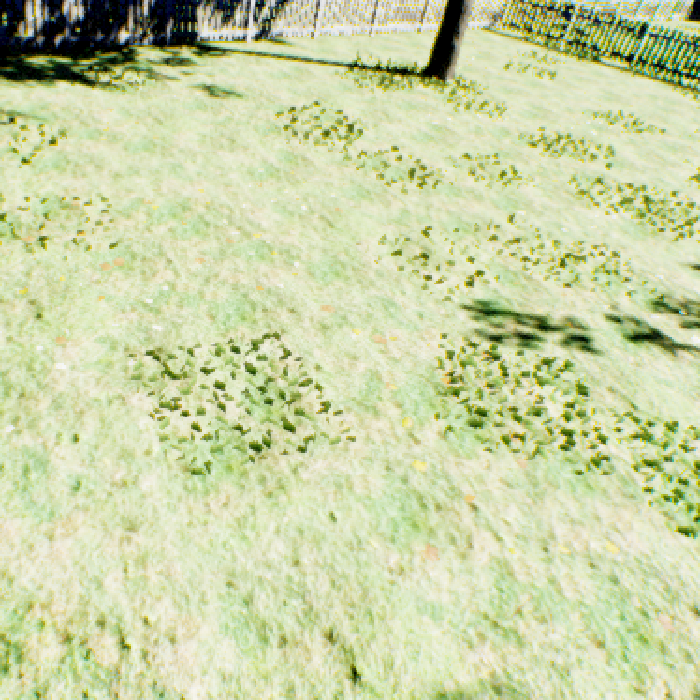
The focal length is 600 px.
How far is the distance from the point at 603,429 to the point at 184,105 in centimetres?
879

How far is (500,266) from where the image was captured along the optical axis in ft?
26.2

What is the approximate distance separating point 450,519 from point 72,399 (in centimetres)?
304

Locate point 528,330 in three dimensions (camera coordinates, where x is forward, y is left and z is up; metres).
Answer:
(6.91, -1.87, 0.21)

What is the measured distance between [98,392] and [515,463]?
3466mm

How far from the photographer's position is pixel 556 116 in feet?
48.3

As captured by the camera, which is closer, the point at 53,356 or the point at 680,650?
the point at 680,650

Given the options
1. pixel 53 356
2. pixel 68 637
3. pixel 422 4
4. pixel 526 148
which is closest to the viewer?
pixel 68 637

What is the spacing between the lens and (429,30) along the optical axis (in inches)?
821

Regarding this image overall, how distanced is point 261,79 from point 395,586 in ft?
38.6

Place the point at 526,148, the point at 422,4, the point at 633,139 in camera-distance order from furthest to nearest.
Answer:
the point at 422,4 > the point at 633,139 > the point at 526,148

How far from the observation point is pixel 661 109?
682 inches

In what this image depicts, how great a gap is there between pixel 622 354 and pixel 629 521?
2424mm

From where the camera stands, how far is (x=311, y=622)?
3631 millimetres

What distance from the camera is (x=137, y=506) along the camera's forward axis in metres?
3.92

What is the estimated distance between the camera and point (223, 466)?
437 centimetres

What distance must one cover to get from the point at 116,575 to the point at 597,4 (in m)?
32.7

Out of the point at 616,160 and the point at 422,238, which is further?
the point at 616,160

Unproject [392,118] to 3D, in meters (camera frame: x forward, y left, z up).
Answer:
(12.27, -0.74, 4.62)

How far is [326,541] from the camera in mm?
4104

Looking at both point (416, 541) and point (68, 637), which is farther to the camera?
point (416, 541)

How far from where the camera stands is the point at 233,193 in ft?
26.5

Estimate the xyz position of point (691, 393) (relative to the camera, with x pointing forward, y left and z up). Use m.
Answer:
(6.61, -3.31, -0.44)
